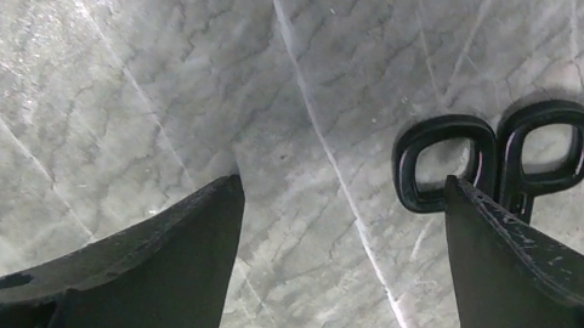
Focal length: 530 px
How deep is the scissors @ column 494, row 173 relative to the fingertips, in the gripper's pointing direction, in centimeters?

0.9 centimeters.

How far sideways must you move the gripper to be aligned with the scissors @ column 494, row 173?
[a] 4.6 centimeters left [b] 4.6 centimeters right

b

